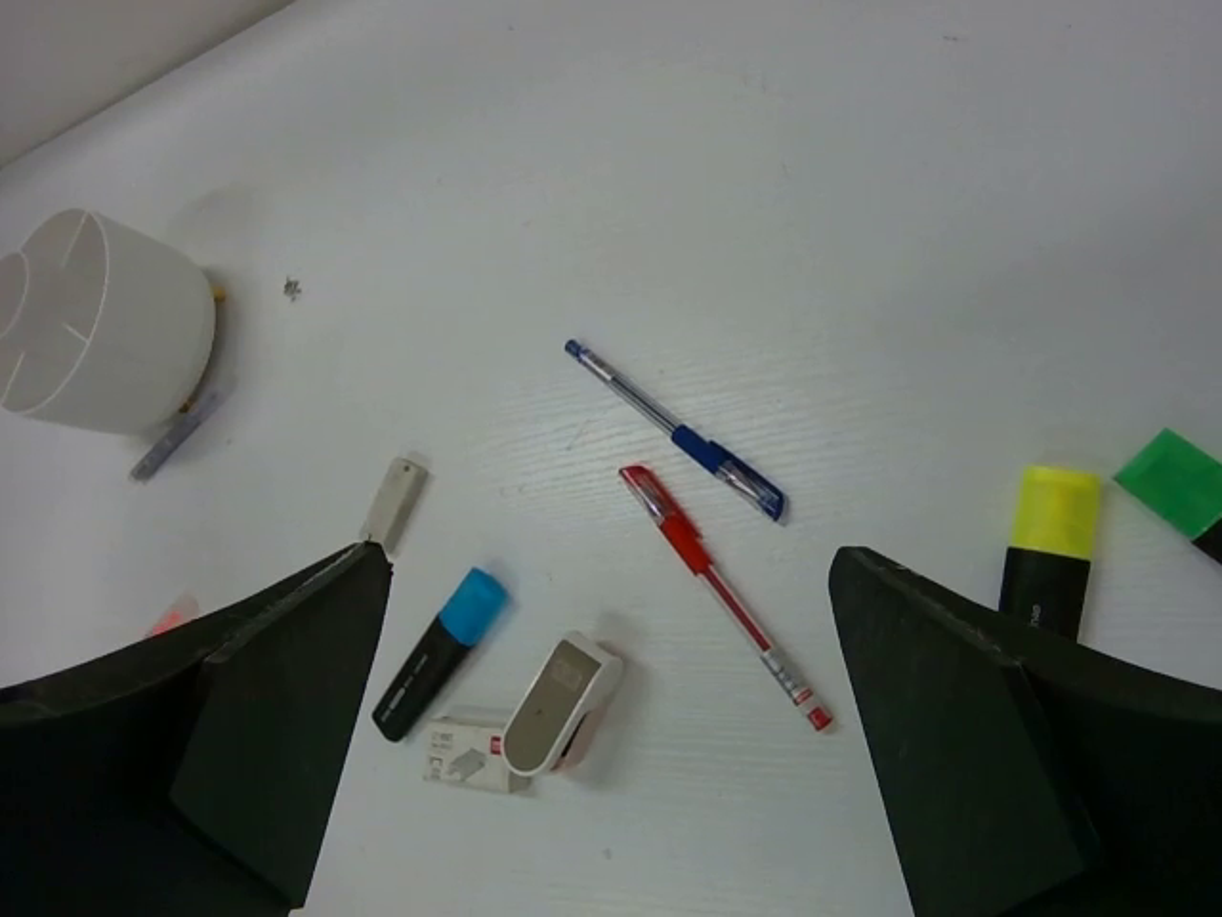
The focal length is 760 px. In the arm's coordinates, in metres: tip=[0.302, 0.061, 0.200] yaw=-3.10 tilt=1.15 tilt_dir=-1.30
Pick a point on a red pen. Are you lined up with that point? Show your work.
Red pen: at (726, 593)
Going straight down, the gripper lands at: (825, 600)
Gap right in the image ≈ -0.043 m
Gap up in the image ≈ 0.005 m
Image right, in the arm's axes = (cos(yaw), sin(yaw)) = (cos(-3.10), sin(-3.10)) = (-0.999, -0.042)
Image up, in the arm's axes = (-sin(yaw), cos(yaw)) = (0.042, -0.999)
Move = gap right * image right + gap up * image up = -0.043 * (-0.999, -0.042) + 0.005 * (0.042, -0.999) = (0.043, -0.003) m
New position = tip + move = (0.302, 0.061) + (0.043, -0.003) = (0.345, 0.058) m
Distance to move = sqrt(0.043^2 + (-0.003)^2) = 0.043 m
Lined up (within 0.02 m)? 0.043 >= 0.02, so no
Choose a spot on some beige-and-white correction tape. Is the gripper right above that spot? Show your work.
Beige-and-white correction tape: at (560, 703)
Going straight down, the gripper lands at: (825, 600)
Gap right in the image ≈ -0.111 m
Gap up in the image ≈ -0.043 m
Image right, in the arm's axes = (cos(yaw), sin(yaw)) = (cos(-3.10), sin(-3.10)) = (-0.999, -0.042)
Image up, in the arm's axes = (-sin(yaw), cos(yaw)) = (0.042, -0.999)
Move = gap right * image right + gap up * image up = -0.111 * (-0.999, -0.042) + (-0.043) * (0.042, -0.999) = (0.109, 0.048) m
New position = tip + move = (0.302, 0.061) + (0.109, 0.048) = (0.411, 0.109) m
Distance to move = sqrt(0.109^2 + 0.048^2) = 0.119 m
Lined up (within 0.02 m)? 0.119 >= 0.02, so no
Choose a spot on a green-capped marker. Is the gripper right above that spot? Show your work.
Green-capped marker: at (1175, 482)
Going straight down, the gripper lands at: (825, 600)
Gap right in the image ≈ 0.127 m
Gap up in the image ≈ 0.037 m
Image right, in the arm's axes = (cos(yaw), sin(yaw)) = (cos(-3.10), sin(-3.10)) = (-0.999, -0.042)
Image up, in the arm's axes = (-sin(yaw), cos(yaw)) = (0.042, -0.999)
Move = gap right * image right + gap up * image up = 0.127 * (-0.999, -0.042) + 0.037 * (0.042, -0.999) = (-0.125, -0.042) m
New position = tip + move = (0.302, 0.061) + (-0.125, -0.042) = (0.177, 0.019) m
Distance to move = sqrt((-0.125)^2 + (-0.042)^2) = 0.132 m
Lined up (within 0.02 m)? 0.132 >= 0.02, so no
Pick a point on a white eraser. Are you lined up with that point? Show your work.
White eraser: at (464, 749)
Going straight down, the gripper lands at: (825, 600)
Gap right in the image ≈ -0.177 m
Gap up in the image ≈ -0.070 m
Image right, in the arm's axes = (cos(yaw), sin(yaw)) = (cos(-3.10), sin(-3.10)) = (-0.999, -0.042)
Image up, in the arm's axes = (-sin(yaw), cos(yaw)) = (0.042, -0.999)
Move = gap right * image right + gap up * image up = -0.177 * (-0.999, -0.042) + (-0.070) * (0.042, -0.999) = (0.174, 0.077) m
New position = tip + move = (0.302, 0.061) + (0.174, 0.077) = (0.476, 0.138) m
Distance to move = sqrt(0.174^2 + 0.077^2) = 0.190 m
Lined up (within 0.02 m)? 0.190 >= 0.02, so no
